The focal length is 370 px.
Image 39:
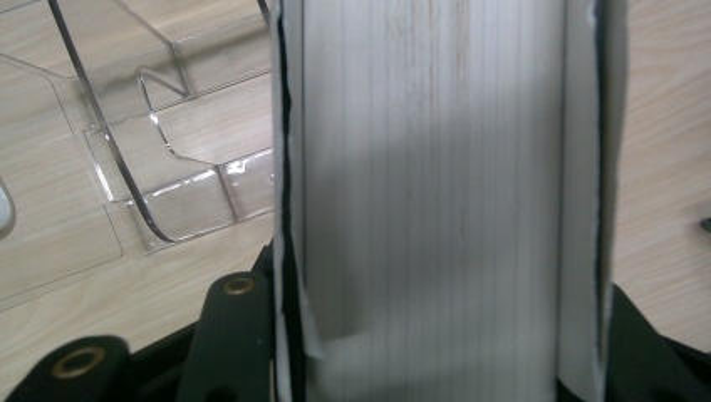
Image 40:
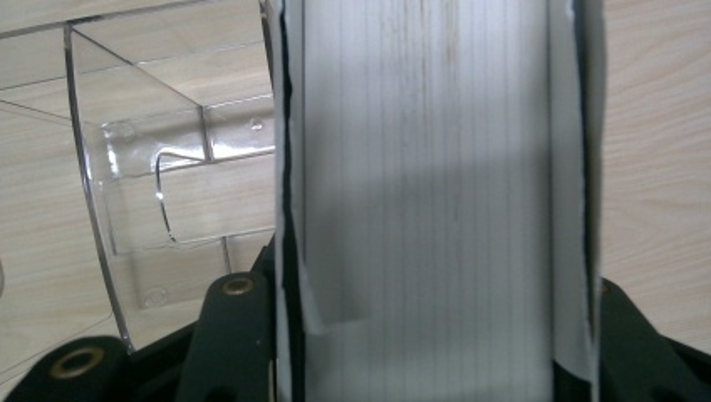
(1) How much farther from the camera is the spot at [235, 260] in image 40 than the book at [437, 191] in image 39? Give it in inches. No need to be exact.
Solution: 8 inches
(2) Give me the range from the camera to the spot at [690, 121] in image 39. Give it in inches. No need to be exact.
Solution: 12 inches
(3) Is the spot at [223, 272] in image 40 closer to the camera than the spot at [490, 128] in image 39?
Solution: no
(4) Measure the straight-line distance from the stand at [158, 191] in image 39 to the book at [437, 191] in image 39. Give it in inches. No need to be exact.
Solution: 11 inches
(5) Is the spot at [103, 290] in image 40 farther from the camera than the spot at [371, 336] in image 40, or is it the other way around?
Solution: the spot at [103, 290] in image 40
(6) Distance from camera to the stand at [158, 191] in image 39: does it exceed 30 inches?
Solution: no
